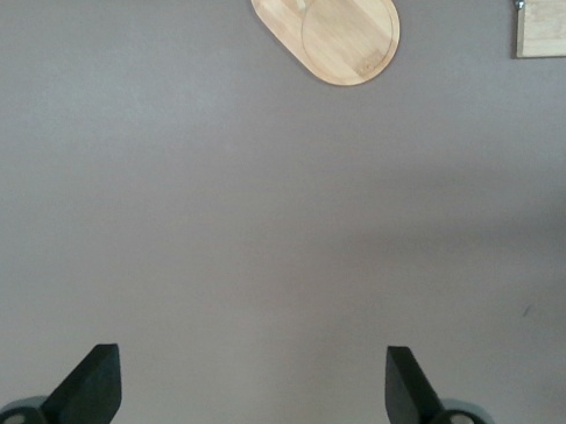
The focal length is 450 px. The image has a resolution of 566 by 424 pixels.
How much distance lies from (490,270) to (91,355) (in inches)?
24.72

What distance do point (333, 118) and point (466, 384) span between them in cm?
44.8

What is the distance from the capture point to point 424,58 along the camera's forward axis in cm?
59.8

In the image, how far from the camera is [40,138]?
626 mm

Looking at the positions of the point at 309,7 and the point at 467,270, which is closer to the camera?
the point at 309,7

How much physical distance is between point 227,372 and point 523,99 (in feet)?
1.89

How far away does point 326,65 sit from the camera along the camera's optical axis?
1.947 ft

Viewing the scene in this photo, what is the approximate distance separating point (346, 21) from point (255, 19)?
12.0 centimetres

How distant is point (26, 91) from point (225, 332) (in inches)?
17.43

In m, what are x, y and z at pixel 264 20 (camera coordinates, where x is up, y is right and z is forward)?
(0.251, -0.024, 0.584)

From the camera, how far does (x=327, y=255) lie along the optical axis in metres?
0.65

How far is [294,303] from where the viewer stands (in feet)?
2.18

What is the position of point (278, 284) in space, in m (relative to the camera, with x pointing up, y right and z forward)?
(-0.106, -0.006, 0.661)

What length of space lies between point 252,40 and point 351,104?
0.519 feet

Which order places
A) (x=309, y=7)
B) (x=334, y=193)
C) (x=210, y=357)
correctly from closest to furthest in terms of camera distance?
(x=309, y=7) → (x=334, y=193) → (x=210, y=357)

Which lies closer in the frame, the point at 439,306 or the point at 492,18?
the point at 492,18

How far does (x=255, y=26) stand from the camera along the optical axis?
59.4 centimetres

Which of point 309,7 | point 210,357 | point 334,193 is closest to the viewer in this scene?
point 309,7

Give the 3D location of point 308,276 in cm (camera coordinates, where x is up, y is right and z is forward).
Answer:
(-9.3, 3.6, 65.8)

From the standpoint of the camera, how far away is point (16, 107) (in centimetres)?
61.8

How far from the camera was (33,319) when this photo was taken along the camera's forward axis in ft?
2.22

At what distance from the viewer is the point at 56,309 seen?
67.3 centimetres

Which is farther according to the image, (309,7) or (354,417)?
(354,417)
